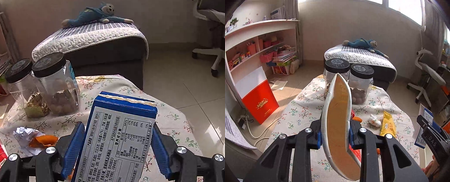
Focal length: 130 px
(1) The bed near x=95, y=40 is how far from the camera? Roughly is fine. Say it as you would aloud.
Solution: Twenty-two inches.
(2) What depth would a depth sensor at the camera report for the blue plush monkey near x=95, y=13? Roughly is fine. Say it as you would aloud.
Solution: Thirty inches.
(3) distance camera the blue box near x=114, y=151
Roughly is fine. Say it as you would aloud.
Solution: Four inches.
